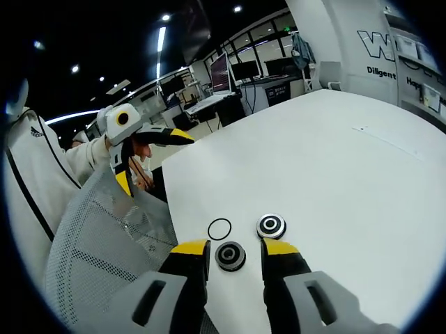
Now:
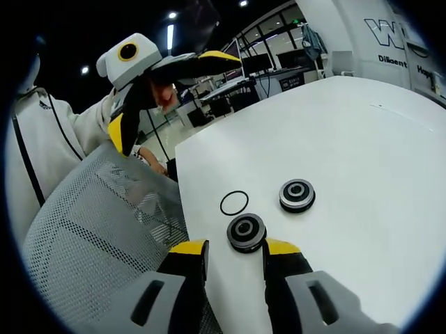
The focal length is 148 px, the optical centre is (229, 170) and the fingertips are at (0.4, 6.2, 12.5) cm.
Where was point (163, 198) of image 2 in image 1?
[154, 217]
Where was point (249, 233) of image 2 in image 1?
[232, 258]
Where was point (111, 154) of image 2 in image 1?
[106, 179]
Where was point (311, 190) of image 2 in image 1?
[283, 223]
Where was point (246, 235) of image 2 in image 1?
[230, 259]
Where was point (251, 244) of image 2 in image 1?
[235, 266]
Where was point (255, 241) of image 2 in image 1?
[237, 263]
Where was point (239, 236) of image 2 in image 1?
[224, 260]
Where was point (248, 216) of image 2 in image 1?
[231, 244]
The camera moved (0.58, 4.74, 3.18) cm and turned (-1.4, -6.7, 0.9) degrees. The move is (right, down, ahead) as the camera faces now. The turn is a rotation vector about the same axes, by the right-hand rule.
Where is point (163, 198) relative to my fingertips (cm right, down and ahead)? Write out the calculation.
Same point in image 1: (154, 217)
Lens distortion: too large to triangulate
Estimated depth ≈ 26.7 cm
Right of the camera ≈ -13.0 cm
Down from the camera ≈ 5.5 cm
Offset = (right, down, depth) - fingertips = (-13.0, 5.5, 26.7) - (0.4, 6.2, 12.5) = (-13.4, -0.7, 14.2) cm
Between the fingers? no
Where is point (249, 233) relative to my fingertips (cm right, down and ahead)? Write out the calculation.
Same point in image 1: (232, 258)
Lens distortion: too large to triangulate
Estimated depth ≈ 13.7 cm
Right of the camera ≈ 2.0 cm
Down from the camera ≈ 6.3 cm
Offset = (right, down, depth) - fingertips = (2.0, 6.3, 13.7) - (0.4, 6.2, 12.5) = (1.6, 0.1, 1.2) cm
Between the fingers? maybe
